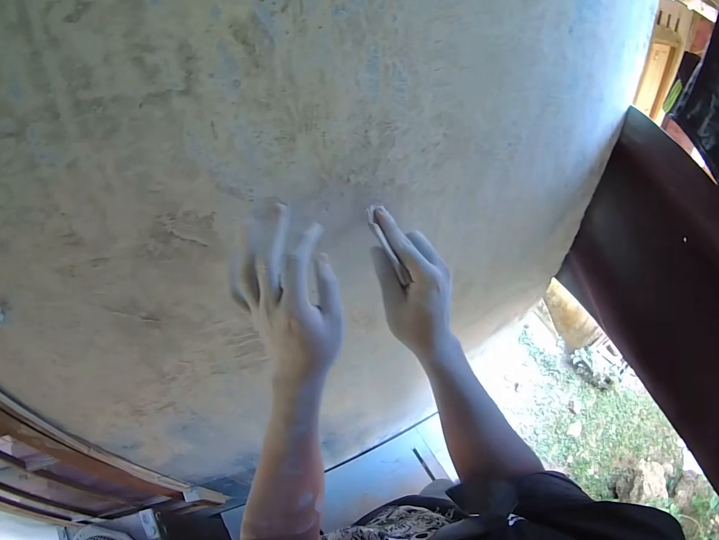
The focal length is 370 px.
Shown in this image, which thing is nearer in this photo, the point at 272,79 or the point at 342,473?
the point at 272,79

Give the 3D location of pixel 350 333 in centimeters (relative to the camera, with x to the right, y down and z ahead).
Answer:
(-1.4, 10.1, 57.8)

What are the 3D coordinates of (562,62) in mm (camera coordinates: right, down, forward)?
(269, -268, 372)

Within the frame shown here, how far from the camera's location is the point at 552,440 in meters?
1.942

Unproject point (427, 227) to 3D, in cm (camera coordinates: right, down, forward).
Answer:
(9.0, -5.5, 47.4)

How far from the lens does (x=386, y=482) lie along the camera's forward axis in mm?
1326

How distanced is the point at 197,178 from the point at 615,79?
2.108 feet

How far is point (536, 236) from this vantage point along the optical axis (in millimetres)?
692

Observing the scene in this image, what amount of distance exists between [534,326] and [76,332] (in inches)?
108.44

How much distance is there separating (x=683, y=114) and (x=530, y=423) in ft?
6.920

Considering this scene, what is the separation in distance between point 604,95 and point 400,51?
1.426ft

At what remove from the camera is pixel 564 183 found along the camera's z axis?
0.593 metres

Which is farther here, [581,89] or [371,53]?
[581,89]

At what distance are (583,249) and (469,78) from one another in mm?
704

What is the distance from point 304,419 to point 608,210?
804 mm

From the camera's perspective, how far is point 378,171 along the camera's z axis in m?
0.364

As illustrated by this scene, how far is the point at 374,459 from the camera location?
54.04 inches

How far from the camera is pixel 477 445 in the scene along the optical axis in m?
0.367

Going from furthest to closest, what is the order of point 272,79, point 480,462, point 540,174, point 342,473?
1. point 342,473
2. point 540,174
3. point 480,462
4. point 272,79

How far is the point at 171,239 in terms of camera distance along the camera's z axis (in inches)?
11.62

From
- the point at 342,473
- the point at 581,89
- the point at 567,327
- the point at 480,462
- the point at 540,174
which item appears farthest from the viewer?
the point at 567,327

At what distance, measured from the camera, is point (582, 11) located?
32.2cm

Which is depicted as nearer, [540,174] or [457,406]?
[457,406]
